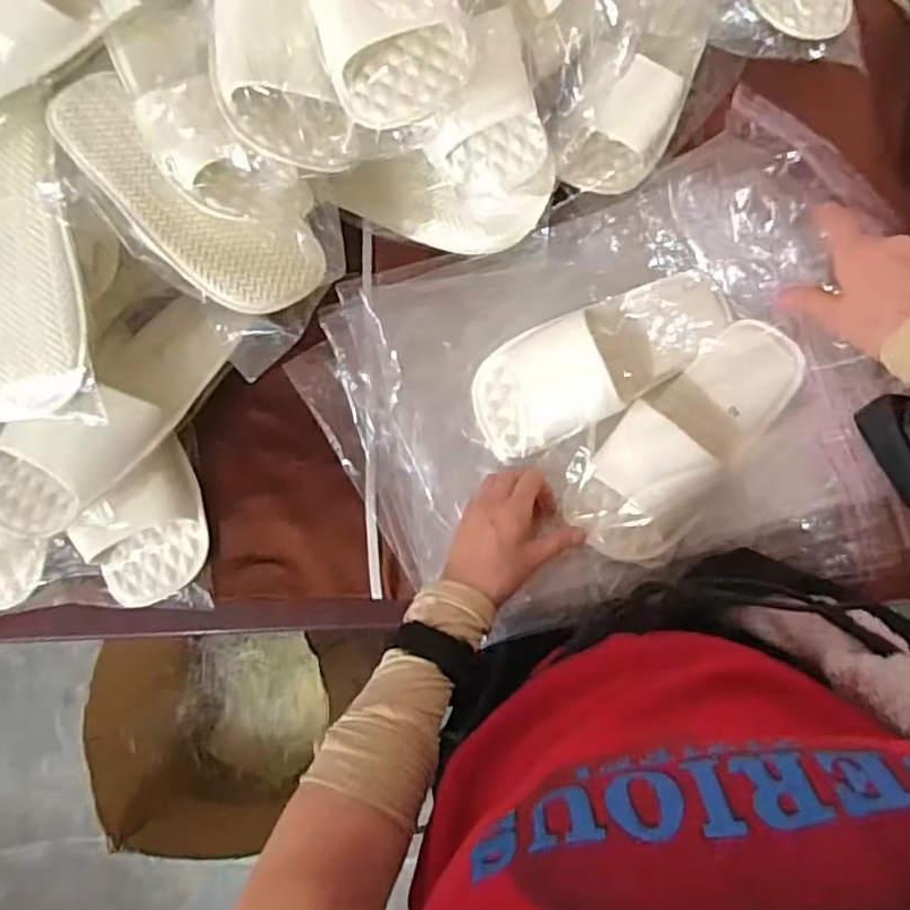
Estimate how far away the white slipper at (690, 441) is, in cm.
55.2
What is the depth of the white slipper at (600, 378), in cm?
56.0
